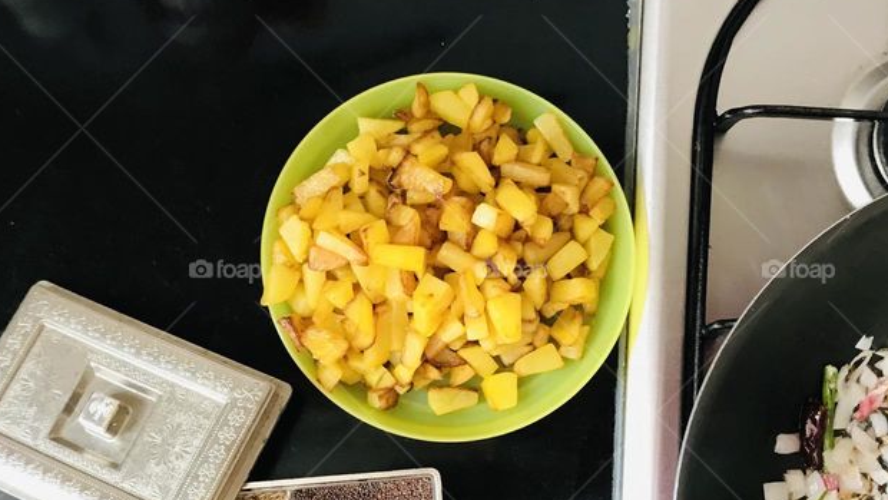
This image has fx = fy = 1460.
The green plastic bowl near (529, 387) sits 25.7 in from the camera.
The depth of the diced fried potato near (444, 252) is 24.6 in.
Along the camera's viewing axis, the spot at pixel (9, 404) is 24.8 in out.
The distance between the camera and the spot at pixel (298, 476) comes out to 26.5 in.
